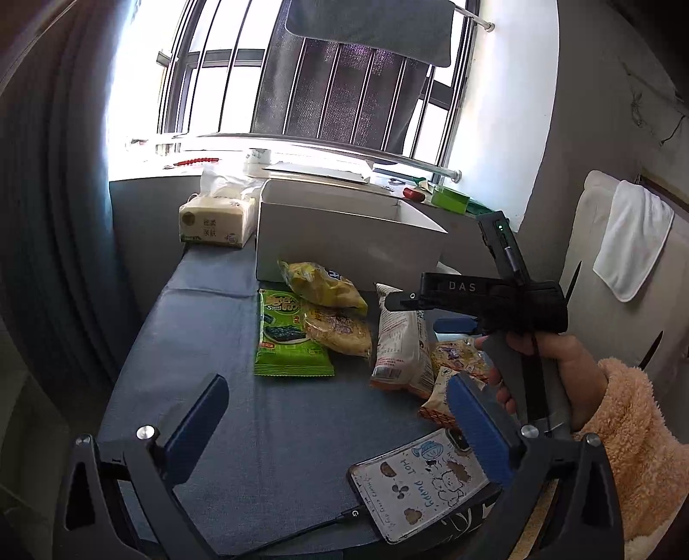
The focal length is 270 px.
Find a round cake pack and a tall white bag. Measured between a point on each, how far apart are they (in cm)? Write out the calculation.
Round cake pack: pixel (338, 330), depth ≈ 27.6 cm
Tall white bag: pixel (401, 340), depth ≈ 25.7 cm
Gap across the image ≈ 6.3 cm
Depth gap = 27.6 - 25.7 = 1.9 cm
Distance = sqrt(gap across the image^2 + depth gap^2) = sqrt(6.3^2 + 1.9^2) = 6.6 cm
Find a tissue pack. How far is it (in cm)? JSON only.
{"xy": [215, 222], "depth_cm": 41.9}
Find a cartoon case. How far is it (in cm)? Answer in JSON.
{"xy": [422, 483], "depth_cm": 16.4}
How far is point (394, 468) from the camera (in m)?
0.17
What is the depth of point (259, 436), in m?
0.19
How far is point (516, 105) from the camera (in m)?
0.58
